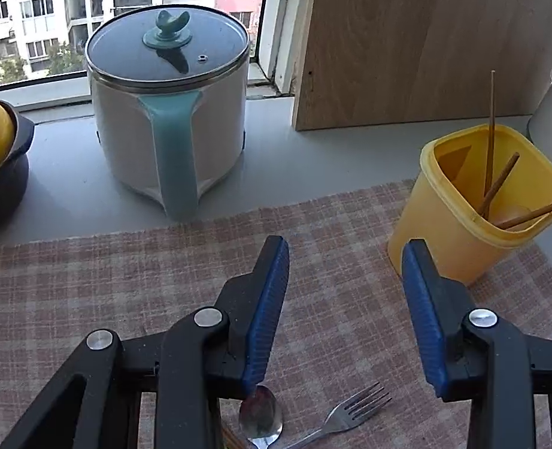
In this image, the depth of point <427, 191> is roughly 27.9cm.
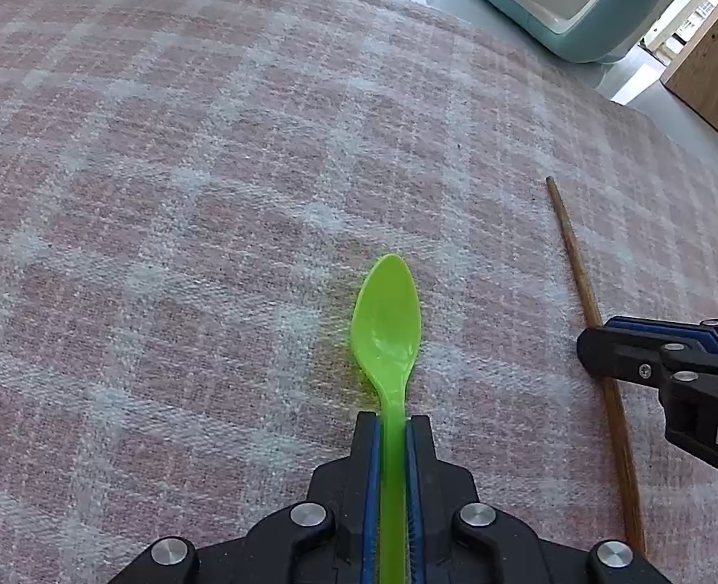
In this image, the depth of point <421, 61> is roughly 20.9cm.
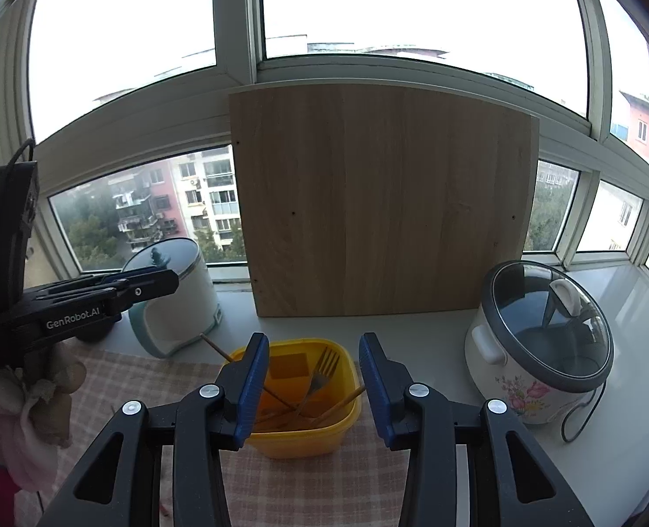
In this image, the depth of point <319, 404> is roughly 34.3cm.
